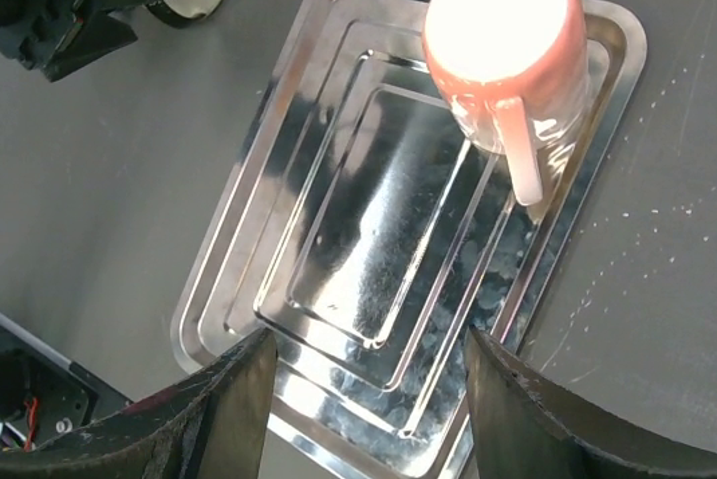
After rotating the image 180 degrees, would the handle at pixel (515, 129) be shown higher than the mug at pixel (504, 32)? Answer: yes
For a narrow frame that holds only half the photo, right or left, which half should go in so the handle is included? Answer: right
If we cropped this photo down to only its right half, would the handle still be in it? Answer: yes
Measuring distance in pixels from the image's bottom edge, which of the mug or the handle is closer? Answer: the handle
